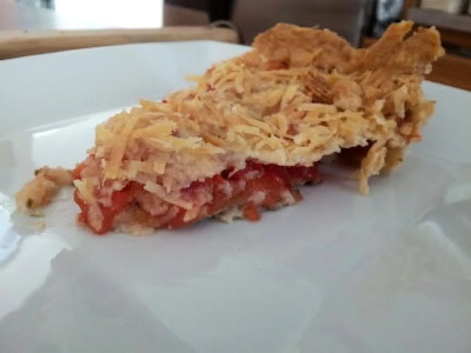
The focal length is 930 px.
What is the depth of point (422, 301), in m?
0.223
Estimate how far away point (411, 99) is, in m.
0.270
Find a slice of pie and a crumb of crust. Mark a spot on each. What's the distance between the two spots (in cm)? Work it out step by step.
Slice of pie: pixel (257, 130), depth ~ 25.3 cm
Crumb of crust: pixel (42, 190), depth ~ 25.0 cm
Gap across the image ~ 6.0 cm
Depth gap = 25.3 - 25.0 = 0.3 cm
Total distance = sqrt(gap across the image**2 + depth gap**2) = sqrt(6.0**2 + 0.3**2) = 6.0 cm
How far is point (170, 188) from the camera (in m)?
0.240
